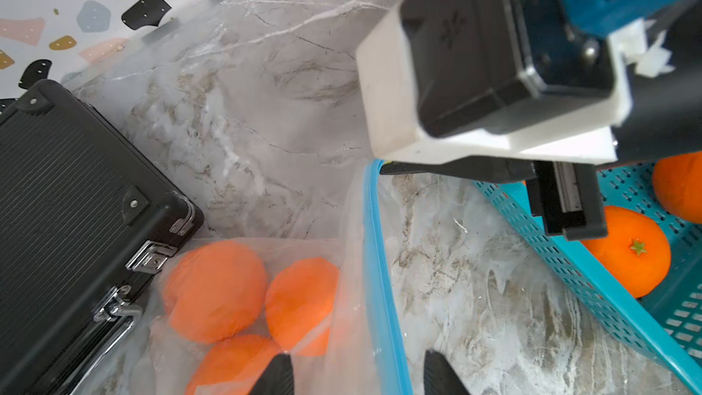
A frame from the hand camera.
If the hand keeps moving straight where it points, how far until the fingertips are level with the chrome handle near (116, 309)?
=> Estimated 13.0 cm.
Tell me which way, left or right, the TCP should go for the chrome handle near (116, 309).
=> I'd say left.
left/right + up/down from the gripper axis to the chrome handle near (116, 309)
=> Go 20.4 cm to the left and 11.2 cm down.
